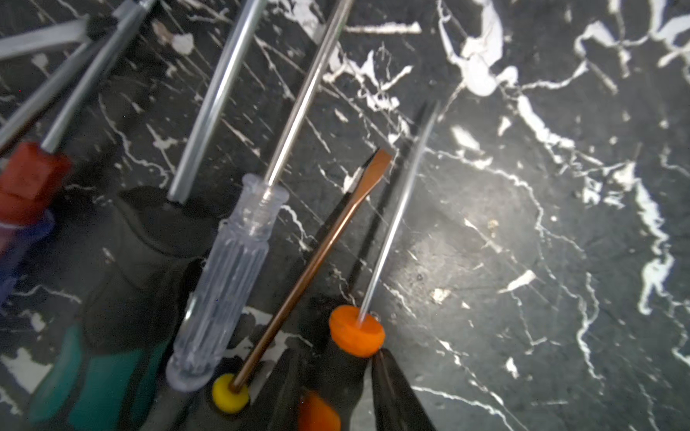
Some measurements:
**Question:** In this picture, how far from the camera is the desktop @ (538, 270)?
**Answer:** About 4.0 inches.

**Question:** So how far away from us is the orange-and-black screwdriver @ (358, 330) in this picture?
**Answer:** About 3.5 inches.

**Question:** Check whether the distance from the camera to the spot at (545, 100) is below 2 inches. True or false?
**Answer:** False.

**Question:** How far into the scene is the spot at (188, 411), counting from the camera?
**Answer:** About 3.7 inches.

